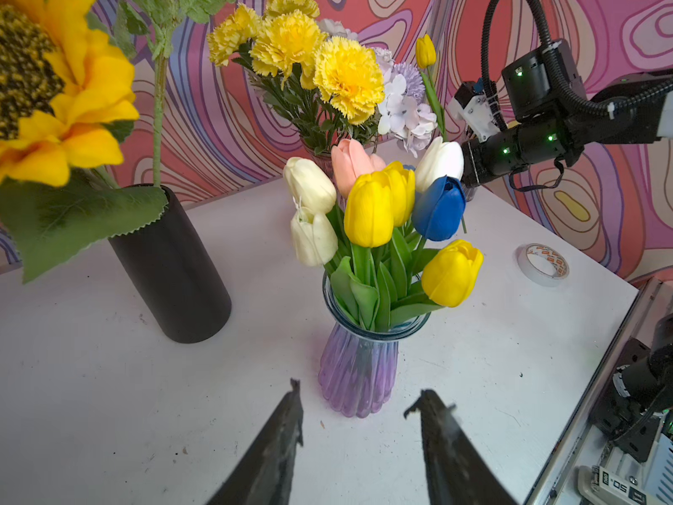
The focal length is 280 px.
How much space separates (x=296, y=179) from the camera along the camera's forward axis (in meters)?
0.199

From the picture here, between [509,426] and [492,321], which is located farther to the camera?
[492,321]

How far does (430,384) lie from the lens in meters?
0.410

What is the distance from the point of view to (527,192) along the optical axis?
716 millimetres

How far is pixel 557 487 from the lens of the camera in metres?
0.336

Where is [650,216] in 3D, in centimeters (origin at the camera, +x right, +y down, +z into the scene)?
(65.1, -7.0, 52.9)

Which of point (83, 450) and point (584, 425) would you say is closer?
point (83, 450)

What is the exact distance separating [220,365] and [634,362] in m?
0.622

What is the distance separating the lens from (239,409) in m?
0.384

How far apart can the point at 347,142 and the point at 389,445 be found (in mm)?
349

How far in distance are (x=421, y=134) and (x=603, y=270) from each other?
56.3 centimetres

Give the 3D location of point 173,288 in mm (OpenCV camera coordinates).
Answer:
(-193, 40, 357)

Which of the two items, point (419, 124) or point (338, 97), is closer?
point (338, 97)

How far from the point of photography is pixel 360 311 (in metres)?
0.230

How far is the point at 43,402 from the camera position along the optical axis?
38.6 centimetres

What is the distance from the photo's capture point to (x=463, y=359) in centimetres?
43.6

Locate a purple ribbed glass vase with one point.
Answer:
[358,372]

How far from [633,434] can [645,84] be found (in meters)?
0.426
